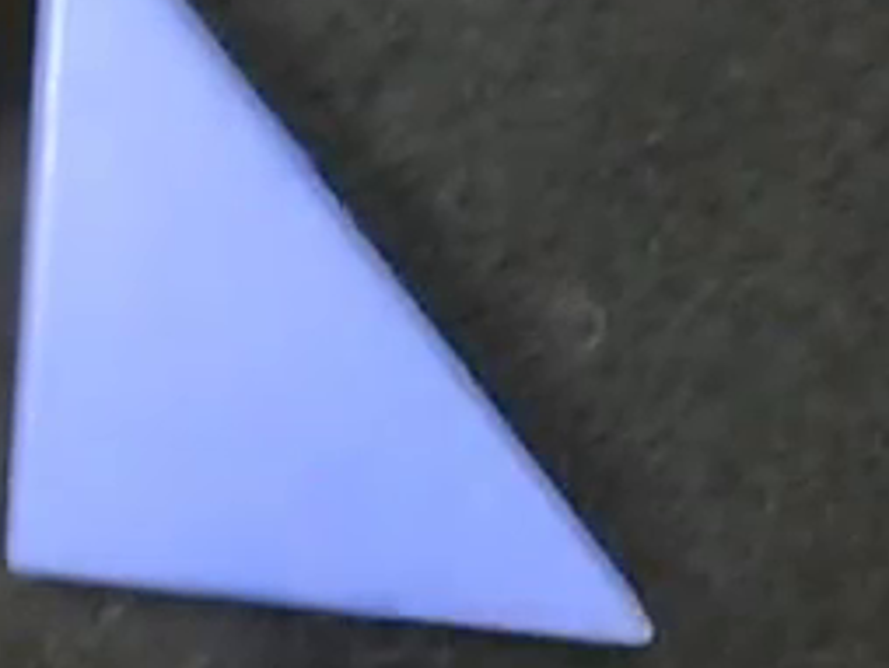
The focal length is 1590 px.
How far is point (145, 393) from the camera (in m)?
0.12
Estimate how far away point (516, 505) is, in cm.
12.8
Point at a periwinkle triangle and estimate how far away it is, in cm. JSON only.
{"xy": [229, 389], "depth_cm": 12.3}
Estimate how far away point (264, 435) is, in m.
0.12
